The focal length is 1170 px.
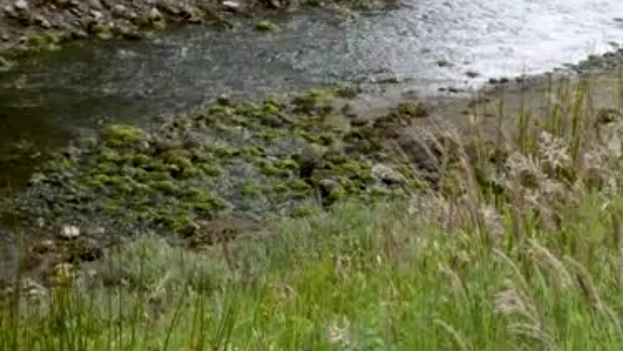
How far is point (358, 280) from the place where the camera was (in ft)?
16.0

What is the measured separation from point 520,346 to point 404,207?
503cm

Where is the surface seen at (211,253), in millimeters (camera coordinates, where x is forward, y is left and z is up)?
(8439, 714, -560)

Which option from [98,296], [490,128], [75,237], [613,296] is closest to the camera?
[613,296]

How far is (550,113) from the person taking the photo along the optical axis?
6423 mm

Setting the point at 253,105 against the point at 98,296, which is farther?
the point at 253,105

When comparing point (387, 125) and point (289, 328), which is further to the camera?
point (387, 125)

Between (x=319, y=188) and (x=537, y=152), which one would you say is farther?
(x=319, y=188)

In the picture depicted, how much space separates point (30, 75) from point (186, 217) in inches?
152

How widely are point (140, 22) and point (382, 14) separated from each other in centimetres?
357

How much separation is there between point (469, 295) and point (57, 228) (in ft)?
21.9

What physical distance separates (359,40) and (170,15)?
8.02 ft

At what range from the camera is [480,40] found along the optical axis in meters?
15.5

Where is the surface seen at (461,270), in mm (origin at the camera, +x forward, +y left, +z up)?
(3633, -465, -294)

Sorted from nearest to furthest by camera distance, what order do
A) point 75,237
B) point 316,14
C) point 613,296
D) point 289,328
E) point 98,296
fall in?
point 613,296 → point 289,328 → point 98,296 → point 75,237 → point 316,14

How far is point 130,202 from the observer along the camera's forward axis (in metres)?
10.1

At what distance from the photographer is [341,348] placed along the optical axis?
337cm

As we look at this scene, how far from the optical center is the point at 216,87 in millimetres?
12875

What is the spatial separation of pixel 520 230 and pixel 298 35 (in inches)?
464

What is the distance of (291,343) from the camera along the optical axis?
12.4 ft

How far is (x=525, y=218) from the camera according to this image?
4.34 m

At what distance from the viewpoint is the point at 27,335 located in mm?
3656

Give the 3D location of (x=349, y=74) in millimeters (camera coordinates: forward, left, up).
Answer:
(13834, -453, 1200)
